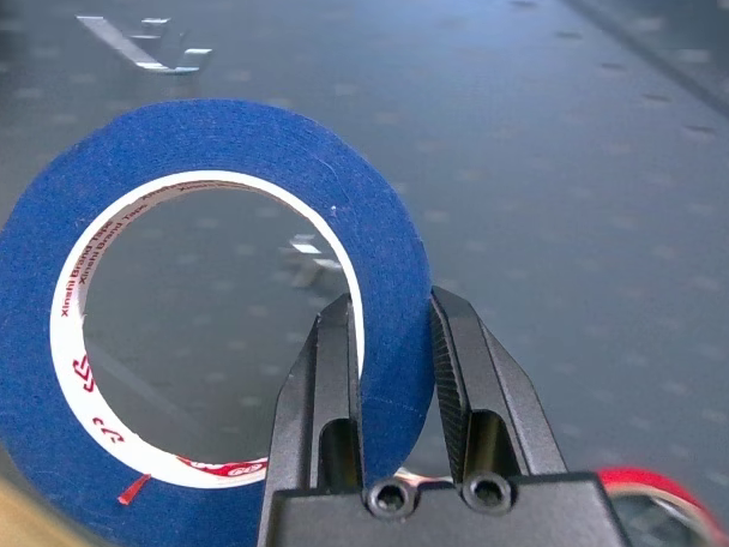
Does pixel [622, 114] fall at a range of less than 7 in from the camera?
Nope.
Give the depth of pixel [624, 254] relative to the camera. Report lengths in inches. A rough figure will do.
Approx. 9 in.
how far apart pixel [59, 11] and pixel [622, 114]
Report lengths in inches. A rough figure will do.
Approx. 12 in.
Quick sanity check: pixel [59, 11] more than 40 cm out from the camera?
Nope.
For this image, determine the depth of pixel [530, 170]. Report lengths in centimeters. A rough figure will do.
Approx. 24 cm.
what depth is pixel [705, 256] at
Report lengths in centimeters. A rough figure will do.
Approx. 24 cm.
